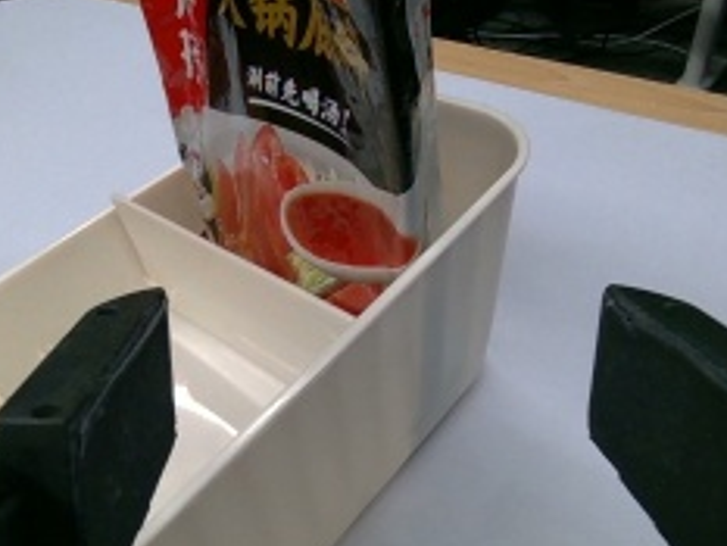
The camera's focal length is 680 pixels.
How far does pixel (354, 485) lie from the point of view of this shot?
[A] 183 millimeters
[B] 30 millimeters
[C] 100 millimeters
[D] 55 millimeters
[A]
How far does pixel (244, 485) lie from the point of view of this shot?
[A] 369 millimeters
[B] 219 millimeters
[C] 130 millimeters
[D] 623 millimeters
[C]
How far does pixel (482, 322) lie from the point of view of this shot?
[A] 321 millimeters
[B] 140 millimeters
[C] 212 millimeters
[C]
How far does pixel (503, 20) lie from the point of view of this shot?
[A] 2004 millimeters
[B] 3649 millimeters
[A]
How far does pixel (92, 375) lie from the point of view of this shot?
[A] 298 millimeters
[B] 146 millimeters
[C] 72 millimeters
[C]
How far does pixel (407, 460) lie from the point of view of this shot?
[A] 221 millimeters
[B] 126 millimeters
[A]
